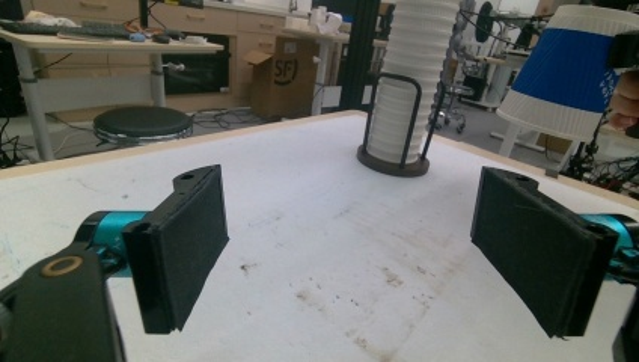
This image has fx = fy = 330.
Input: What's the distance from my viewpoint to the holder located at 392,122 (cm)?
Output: about 43.9 cm
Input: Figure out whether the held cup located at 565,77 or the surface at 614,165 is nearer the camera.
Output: the held cup located at 565,77
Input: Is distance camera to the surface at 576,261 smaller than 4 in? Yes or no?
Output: yes
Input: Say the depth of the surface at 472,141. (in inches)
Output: about 118.0 in
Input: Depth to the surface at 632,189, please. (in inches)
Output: about 84.0 in
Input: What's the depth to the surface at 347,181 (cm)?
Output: about 41.2 cm
